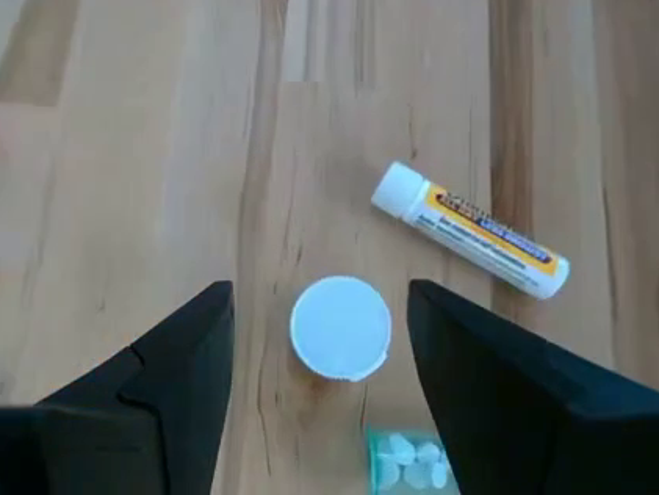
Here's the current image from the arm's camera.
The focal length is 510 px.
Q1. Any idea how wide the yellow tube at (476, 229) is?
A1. ~18 millimeters

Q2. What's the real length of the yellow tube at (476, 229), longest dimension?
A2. ~73 millimeters

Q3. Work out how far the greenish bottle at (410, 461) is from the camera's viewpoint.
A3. ~174 millimeters

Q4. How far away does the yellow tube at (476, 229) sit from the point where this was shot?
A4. ~178 millimeters

